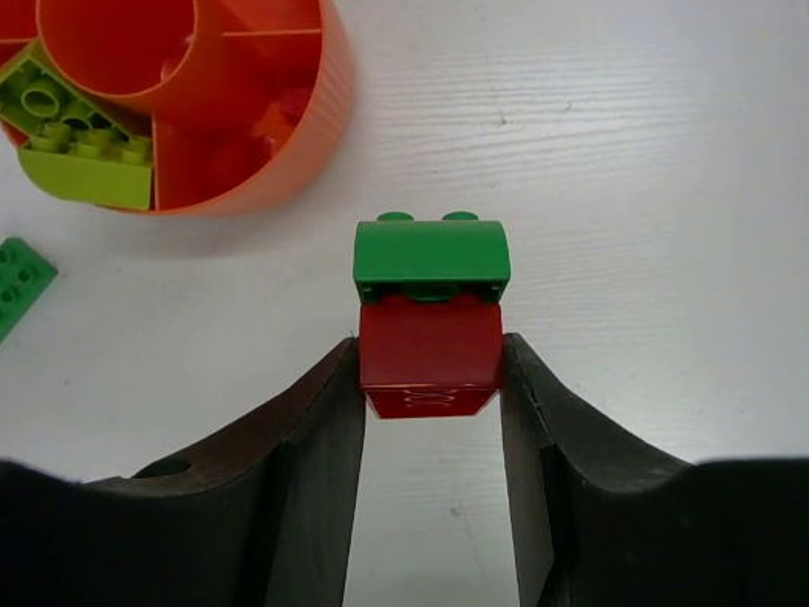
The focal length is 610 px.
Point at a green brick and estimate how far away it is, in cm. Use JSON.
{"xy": [430, 257], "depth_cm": 12.6}
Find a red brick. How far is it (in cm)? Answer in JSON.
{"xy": [430, 366], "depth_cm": 13.2}
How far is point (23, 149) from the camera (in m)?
0.235
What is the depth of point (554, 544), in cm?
6.7
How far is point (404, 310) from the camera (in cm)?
13.5
